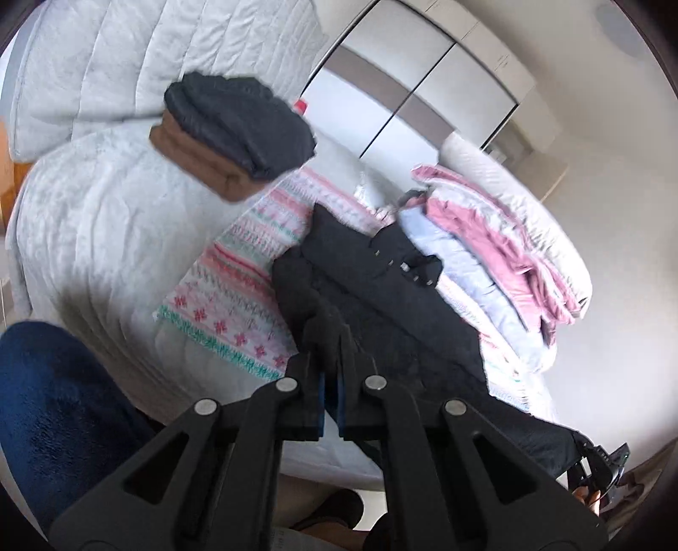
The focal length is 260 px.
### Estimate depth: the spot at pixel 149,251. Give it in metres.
0.29

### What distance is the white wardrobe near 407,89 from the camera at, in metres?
1.95

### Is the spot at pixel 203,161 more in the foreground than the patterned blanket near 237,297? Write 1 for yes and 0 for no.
0

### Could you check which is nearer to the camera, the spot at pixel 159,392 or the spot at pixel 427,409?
spot at pixel 427,409

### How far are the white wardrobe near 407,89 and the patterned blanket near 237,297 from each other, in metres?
2.51

